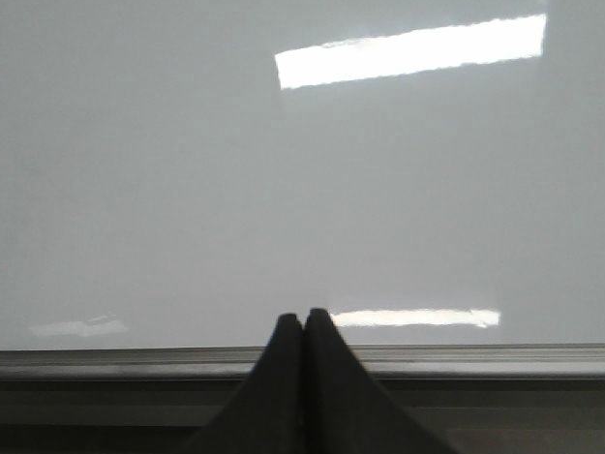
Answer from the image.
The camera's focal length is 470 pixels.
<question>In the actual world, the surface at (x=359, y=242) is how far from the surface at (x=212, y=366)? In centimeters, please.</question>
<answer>Looks like 13.3 cm.</answer>
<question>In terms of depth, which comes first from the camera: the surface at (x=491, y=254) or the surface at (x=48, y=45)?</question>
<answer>I'd say the surface at (x=491, y=254).</answer>
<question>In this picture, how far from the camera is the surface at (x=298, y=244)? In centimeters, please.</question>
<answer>34.1 cm.</answer>
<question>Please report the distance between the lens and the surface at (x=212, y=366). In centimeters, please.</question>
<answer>It's about 33.0 cm away.</answer>
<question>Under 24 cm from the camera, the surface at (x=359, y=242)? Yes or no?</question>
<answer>No</answer>
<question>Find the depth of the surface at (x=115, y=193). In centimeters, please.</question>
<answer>It's roughly 37.7 cm from the lens.</answer>
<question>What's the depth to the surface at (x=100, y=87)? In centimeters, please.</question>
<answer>I'd estimate 39.2 cm.</answer>
